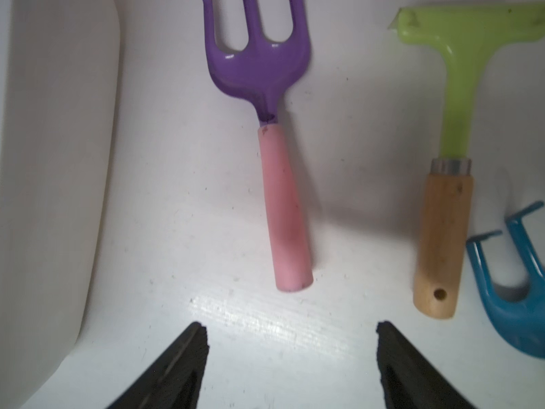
[request] Determine whether the purple rake located at <284, 206> is positioned at a distance of less than 0.07 m from the camera.
[reply] nope
[request] How far does the table located at <172, 212> lie from the point of view of this shot?
[reply] The table located at <172, 212> is at a depth of 0.182 m.
[request] From where this photo was taken, how far away is the spot at pixel <327, 314>?
[reply] The spot at pixel <327, 314> appears at a camera distance of 0.162 m.
[request] From this vantage point, how far off is the spot at pixel <475, 48>?
[reply] In camera coordinates, the spot at pixel <475, 48> has a depth of 0.112 m.
[request] Please tell me the depth of the spot at pixel <321, 151> as seen from the camera.
[reply] From the lens, the spot at pixel <321, 151> is about 0.156 m away.
[request] What depth does the camera see the spot at pixel <226, 242> at?
[reply] The spot at pixel <226, 242> appears at a camera distance of 0.175 m.
